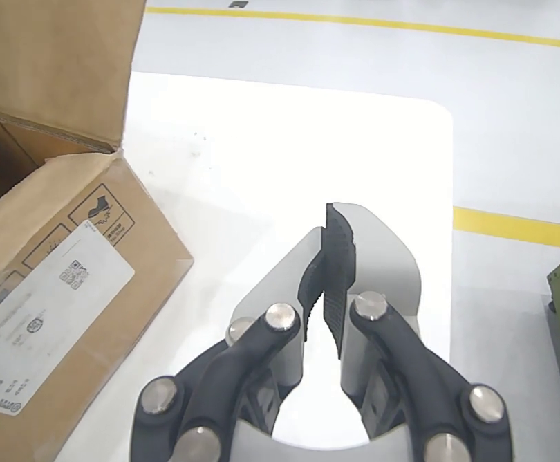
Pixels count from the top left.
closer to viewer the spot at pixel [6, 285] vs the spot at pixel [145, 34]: The spot at pixel [6, 285]
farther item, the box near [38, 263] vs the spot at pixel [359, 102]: The spot at pixel [359, 102]
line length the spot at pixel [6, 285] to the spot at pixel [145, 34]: 2436mm
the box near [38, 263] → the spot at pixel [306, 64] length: 1820mm
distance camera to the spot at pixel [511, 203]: 1095mm
